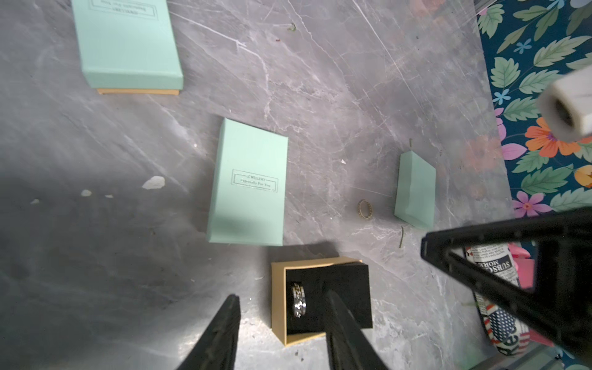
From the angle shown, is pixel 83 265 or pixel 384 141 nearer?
pixel 83 265

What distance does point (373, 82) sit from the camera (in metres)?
0.27

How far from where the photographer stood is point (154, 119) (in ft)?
0.49

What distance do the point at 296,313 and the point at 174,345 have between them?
0.08 meters

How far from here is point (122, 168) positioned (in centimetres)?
13.6

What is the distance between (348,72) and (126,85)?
0.23 metres

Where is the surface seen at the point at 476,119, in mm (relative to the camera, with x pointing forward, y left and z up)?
(408, -374, 123)

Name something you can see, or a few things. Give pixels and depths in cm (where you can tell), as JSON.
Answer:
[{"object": "silvery ring", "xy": [298, 299]}, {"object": "open tan box", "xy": [277, 320], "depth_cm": 15.3}, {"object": "mint lid", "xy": [415, 192], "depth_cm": 24.9}]

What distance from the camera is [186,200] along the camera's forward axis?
0.491ft

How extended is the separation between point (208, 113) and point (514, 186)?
0.66m

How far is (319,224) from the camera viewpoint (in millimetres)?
198

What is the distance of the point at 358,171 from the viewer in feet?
0.77

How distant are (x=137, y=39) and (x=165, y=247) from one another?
0.12 meters

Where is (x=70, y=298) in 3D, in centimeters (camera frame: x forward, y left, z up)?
(11.5, 12.0, -5.8)

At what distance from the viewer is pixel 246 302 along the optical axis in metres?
0.16

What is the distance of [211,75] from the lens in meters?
0.17

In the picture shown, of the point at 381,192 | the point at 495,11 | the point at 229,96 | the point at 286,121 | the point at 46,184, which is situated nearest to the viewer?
the point at 46,184

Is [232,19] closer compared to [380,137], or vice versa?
[232,19]
